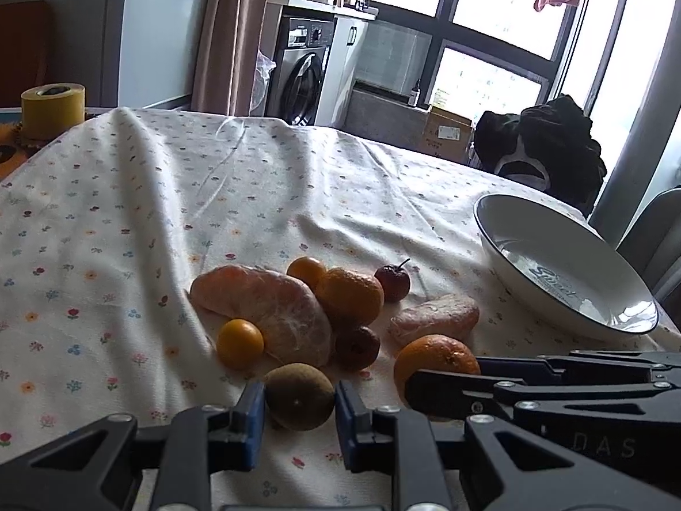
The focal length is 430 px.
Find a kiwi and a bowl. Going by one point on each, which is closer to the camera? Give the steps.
Kiwi: at (299, 391), depth ~ 14.3 cm
Bowl: at (551, 261), depth ~ 37.9 cm
Compare the depths: 14.3 < 37.9
Closer: kiwi
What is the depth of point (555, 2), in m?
1.46
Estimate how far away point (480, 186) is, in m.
0.52
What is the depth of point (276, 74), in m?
1.54
